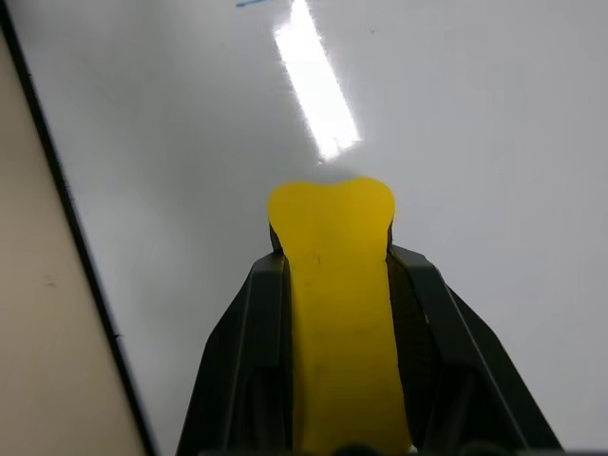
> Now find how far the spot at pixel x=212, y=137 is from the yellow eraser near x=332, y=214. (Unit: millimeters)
About 61 mm, straight-line.
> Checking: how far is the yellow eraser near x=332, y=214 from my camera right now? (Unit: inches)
Depth: 3.7 in.
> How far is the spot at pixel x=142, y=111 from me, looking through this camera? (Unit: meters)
0.133 m.
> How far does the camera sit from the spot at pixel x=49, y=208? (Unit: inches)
That's 5.2 in.
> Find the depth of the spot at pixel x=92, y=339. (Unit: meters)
Approximately 0.125 m.
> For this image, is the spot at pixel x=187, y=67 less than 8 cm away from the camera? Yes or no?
No
